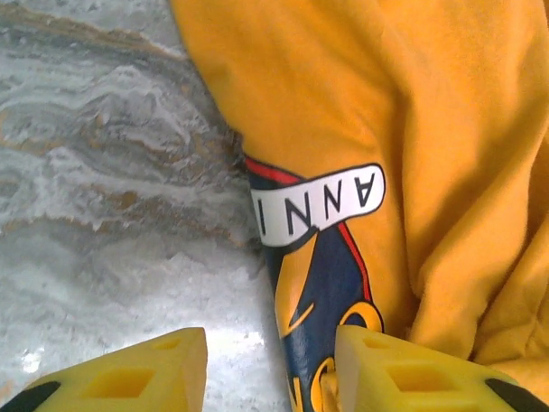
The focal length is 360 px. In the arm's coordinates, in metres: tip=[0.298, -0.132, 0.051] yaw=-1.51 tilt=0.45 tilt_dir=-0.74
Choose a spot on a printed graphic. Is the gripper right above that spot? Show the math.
Printed graphic: pixel (319, 276)
Going straight down, the gripper lands at: (234, 296)
Offset right in the picture ≈ 0.026 m
Offset up in the picture ≈ 0.009 m
Picture right, in the arm's axes = (cos(yaw), sin(yaw)) = (cos(-1.51), sin(-1.51)) = (0.061, -0.998)
Picture up, in the arm's axes = (-sin(yaw), cos(yaw)) = (0.998, 0.061)
Move = offset right × picture right + offset up × picture up = 0.026 × (0.061, -0.998) + 0.009 × (0.998, 0.061) = (0.011, -0.025) m
New position = tip + move = (0.298, -0.132) + (0.011, -0.025) = (0.309, -0.157) m
Distance to move = √(0.011² + (-0.025)²) = 0.027 m
Lined up (within 0.02 m)? 0.027 ≥ 0.02, so no
